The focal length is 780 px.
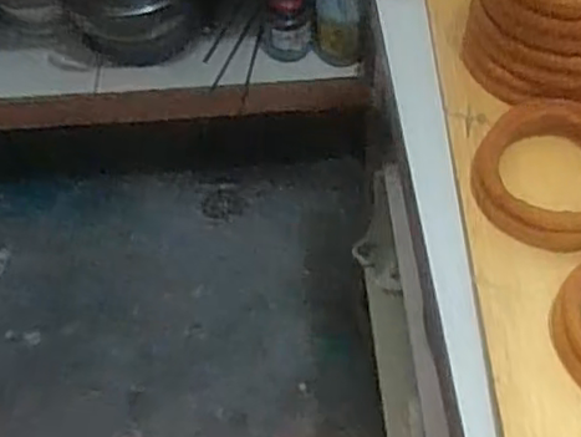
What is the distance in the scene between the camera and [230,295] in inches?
63.33

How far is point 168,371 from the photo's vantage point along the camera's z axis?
1.592 metres

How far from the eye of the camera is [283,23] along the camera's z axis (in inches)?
54.48

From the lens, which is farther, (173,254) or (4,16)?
(173,254)

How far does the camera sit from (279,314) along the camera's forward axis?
1573 millimetres

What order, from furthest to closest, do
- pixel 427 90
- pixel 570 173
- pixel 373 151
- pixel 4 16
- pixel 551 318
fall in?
pixel 373 151, pixel 4 16, pixel 427 90, pixel 570 173, pixel 551 318

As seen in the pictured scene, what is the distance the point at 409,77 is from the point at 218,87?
521 mm

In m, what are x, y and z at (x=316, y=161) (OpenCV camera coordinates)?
(0.057, -0.122, 1.669)

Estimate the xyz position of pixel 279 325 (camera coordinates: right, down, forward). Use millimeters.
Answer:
(-15, 201, 1563)

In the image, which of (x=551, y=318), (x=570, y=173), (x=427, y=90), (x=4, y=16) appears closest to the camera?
(x=551, y=318)

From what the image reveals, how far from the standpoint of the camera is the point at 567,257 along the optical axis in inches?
27.10

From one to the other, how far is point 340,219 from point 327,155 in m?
0.141

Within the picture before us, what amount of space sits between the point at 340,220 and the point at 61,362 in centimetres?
59.2

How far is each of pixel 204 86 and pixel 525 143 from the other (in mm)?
834

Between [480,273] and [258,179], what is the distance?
1.074m

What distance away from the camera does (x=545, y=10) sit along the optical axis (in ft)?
2.332

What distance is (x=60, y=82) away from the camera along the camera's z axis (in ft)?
4.944

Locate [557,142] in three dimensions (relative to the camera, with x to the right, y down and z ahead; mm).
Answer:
(273, -76, 769)

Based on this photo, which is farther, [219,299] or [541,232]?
[219,299]

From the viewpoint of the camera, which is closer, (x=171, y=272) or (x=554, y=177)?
(x=554, y=177)

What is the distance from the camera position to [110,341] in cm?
162.9

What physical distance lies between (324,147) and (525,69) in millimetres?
893

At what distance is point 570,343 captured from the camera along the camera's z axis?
2.062 ft
